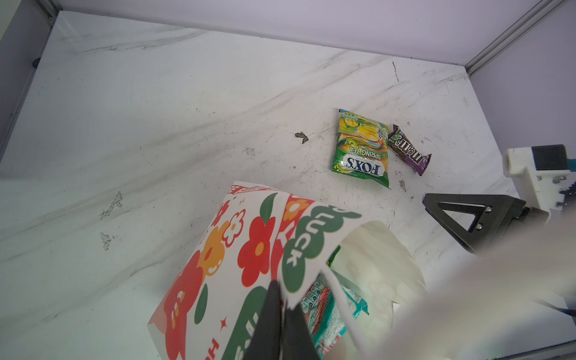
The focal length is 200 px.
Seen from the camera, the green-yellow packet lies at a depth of 44.2 cm.
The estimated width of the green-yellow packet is 11.7 cm.
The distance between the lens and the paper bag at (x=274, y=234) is 11.9 cm.
